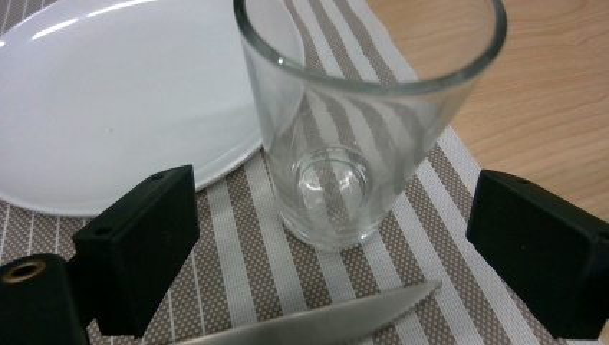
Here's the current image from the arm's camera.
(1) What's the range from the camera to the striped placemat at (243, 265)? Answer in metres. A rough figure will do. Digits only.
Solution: 0.15
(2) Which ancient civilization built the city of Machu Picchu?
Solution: The Inca civilization built Machu Picchu.
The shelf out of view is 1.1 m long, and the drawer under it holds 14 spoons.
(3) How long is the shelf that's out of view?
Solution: 1.1 m
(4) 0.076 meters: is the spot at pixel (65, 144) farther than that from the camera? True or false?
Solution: true
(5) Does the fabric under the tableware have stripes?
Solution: Yes, it does.
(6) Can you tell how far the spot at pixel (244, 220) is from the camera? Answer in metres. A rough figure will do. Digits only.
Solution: 0.16
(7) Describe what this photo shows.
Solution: A clear, empty drinking glass stands on a grey and white striped placemat, with a white plate behind it to the left and a knife blade in front. The placemat lies on a light wooden table. Black gripper fingers are visible at the left and right edges.
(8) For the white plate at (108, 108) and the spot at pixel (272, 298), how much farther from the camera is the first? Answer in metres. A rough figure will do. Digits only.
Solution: 0.05
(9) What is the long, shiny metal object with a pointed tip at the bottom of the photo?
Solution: It is a knife, with its blade in view.
